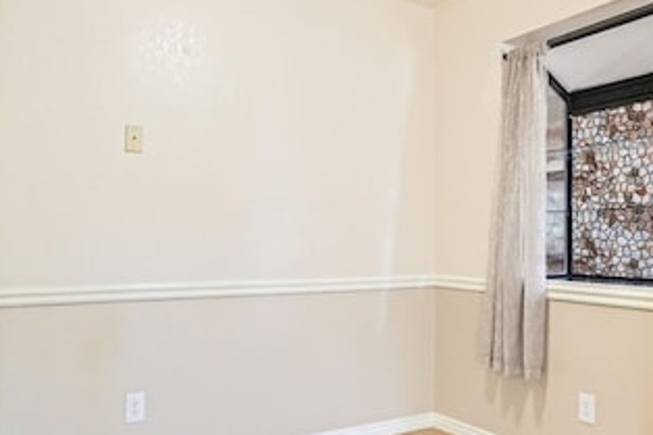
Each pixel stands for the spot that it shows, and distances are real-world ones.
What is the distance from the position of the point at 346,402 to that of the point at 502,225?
126 cm

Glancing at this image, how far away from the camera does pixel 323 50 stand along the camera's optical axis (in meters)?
3.20

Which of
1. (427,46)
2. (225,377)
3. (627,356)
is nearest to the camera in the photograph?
(627,356)

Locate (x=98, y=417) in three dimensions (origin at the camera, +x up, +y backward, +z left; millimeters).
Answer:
(-863, -2593, 975)

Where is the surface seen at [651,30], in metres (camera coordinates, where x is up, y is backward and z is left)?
(0.82, -2.55, -1.43)

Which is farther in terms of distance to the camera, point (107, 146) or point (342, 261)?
point (342, 261)

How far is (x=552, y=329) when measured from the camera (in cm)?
275

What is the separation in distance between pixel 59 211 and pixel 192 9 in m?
1.11

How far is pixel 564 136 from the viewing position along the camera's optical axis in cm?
296

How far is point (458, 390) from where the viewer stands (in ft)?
10.9

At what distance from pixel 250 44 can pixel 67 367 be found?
1708 mm

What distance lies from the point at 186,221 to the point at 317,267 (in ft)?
2.40

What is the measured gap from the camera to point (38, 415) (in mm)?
2483

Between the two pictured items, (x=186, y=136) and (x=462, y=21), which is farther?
(x=462, y=21)

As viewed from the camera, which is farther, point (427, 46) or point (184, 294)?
point (427, 46)

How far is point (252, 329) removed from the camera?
295 centimetres

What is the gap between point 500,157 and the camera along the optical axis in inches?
118

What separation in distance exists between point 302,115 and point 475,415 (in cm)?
187

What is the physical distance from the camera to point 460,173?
132 inches

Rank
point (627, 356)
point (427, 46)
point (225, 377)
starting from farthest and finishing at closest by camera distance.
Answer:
point (427, 46) > point (225, 377) > point (627, 356)

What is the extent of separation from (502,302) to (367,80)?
1419mm

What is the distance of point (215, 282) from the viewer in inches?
113

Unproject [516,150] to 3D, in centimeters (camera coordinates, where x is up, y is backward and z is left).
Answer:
(32, -289, -94)
